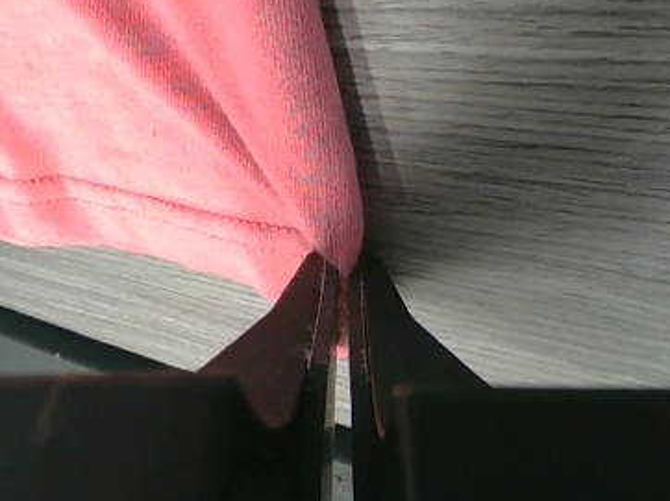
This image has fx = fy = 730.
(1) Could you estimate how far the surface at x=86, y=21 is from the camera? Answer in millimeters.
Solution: Depth: 136 millimeters.
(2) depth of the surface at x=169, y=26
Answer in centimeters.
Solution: Its depth is about 12.9 centimeters.
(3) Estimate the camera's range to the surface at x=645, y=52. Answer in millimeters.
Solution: About 92 millimeters.
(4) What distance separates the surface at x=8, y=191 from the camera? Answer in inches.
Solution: I'd say 7.5 inches.
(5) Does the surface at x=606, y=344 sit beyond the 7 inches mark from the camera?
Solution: no
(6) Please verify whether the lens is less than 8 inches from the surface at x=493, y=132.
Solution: yes
